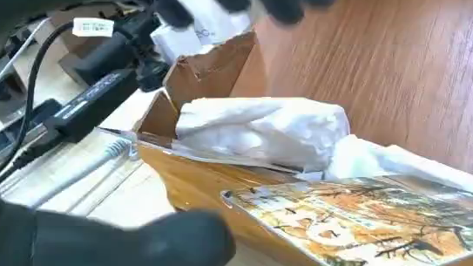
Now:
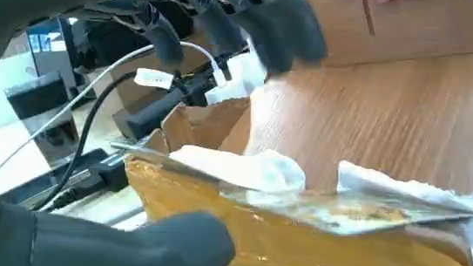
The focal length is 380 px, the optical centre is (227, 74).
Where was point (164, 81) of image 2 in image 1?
[105, 29]
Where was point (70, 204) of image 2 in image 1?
[31, 162]
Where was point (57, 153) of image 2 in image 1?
[7, 108]
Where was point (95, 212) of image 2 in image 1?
[60, 166]
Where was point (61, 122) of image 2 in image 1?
[5, 76]
